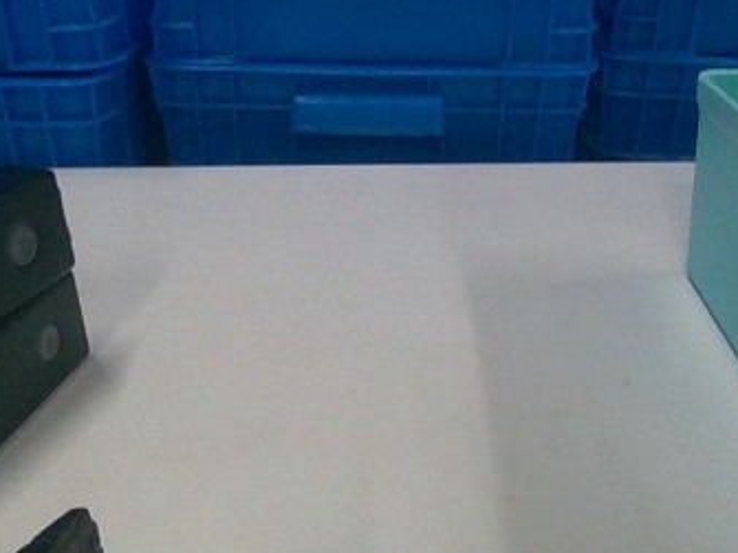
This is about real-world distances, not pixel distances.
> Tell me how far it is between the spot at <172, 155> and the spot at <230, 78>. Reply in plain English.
Somewhere around 3.0in.
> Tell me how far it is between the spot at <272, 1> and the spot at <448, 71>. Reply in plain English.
Somewhere around 4.9in.
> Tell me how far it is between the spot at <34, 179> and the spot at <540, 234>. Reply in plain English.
Somewhere around 10.7in.
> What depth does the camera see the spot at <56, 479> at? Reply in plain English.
The depth is 12.3in.
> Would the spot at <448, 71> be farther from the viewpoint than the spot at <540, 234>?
yes
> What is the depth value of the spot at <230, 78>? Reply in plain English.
24.0in or so.
